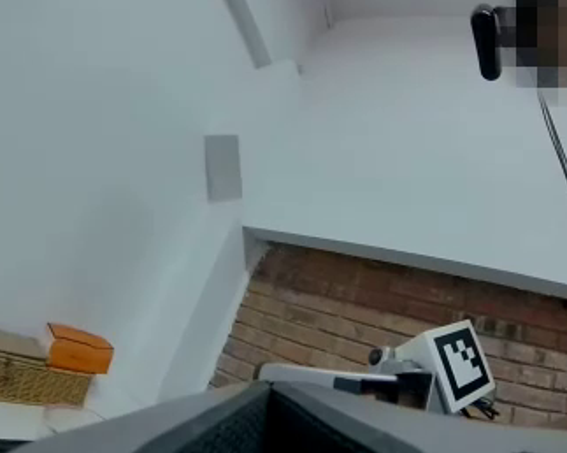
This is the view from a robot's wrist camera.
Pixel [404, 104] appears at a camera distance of 98.0 cm.
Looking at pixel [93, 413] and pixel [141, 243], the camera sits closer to pixel [93, 413].
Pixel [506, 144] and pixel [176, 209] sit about 112.1 cm from each other.
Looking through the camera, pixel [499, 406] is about 49.8 cm away.
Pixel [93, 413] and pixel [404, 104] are 140.3 cm apart.
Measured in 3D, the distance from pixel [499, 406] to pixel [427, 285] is 40.5 cm.
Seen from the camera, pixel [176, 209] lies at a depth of 80.6 cm.
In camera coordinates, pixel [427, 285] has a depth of 74.5 cm.
